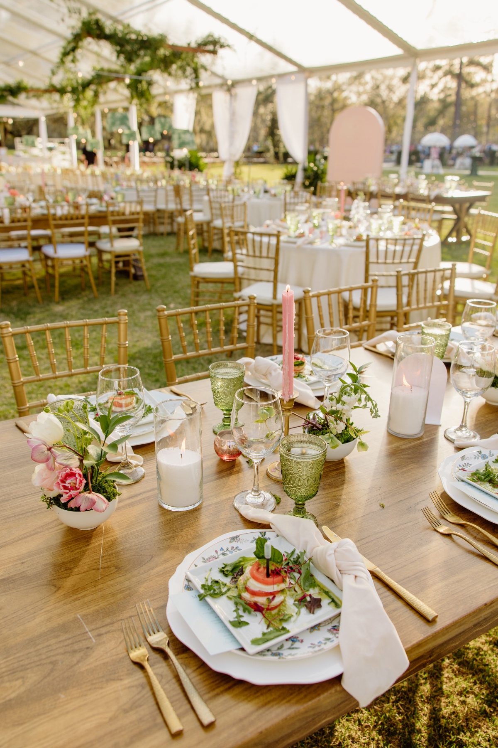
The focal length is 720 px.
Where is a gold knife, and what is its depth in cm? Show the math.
Pixel: (390, 583)
Endpoints: (322, 527), (434, 618)
Size in the image = sqrt((434 - 322)**2 + (618 - 527)**2) = 144 px
Physical size ~ 23.9 cm
Depth = focal length * physical size / size in the image = 720 * 23.9 / 144 = 119.5 cm
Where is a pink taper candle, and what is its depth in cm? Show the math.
Pixel: (288, 343)
Endpoints: (286, 401), (288, 286)
Size in the image = sqrt((288 - 286)**2 + (401 - 286)**2) = 115 px
Physical size ~ 21.6 cm
Depth = focal length * physical size / size in the image = 720 * 21.6 / 115 = 135.2 cm
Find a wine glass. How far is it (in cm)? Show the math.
Pixel: (256, 437)
Endpoints: (256, 387), (256, 508)
Size in the image = 508 - 387 = 121 px
Physical size ~ 22.9 cm
Depth = focal length * physical size / size in the image = 720 * 22.9 / 121 = 136.3 cm
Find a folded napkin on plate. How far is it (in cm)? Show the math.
Pixel: (357, 608)
Endpoints: (296, 517), (392, 684)
Size in the image = sqrt((392 - 296)**2 + (684 - 517)**2) = 193 px
Physical size ~ 29.3 cm
Depth = focal length * physical size / size in the image = 720 * 29.3 / 193 = 109.3 cm
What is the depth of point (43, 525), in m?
1.399
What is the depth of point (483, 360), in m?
1.638
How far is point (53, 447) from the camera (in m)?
1.284
